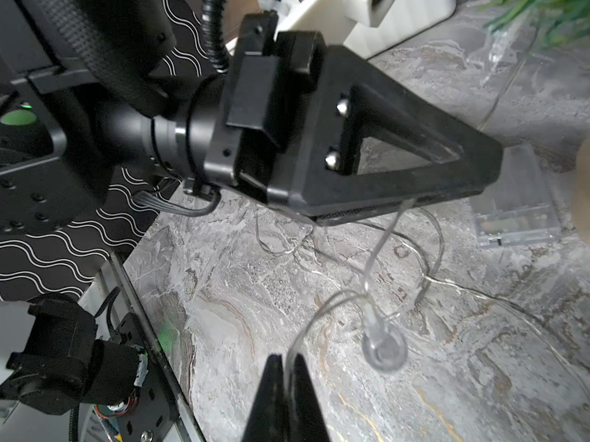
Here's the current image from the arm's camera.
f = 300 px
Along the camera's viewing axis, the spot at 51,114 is 0.138 meters out.
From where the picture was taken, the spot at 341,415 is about 0.250 meters away.
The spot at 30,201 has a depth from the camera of 0.159 meters.
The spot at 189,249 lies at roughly 0.484 meters from the camera.
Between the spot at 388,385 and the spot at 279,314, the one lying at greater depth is the spot at 279,314.
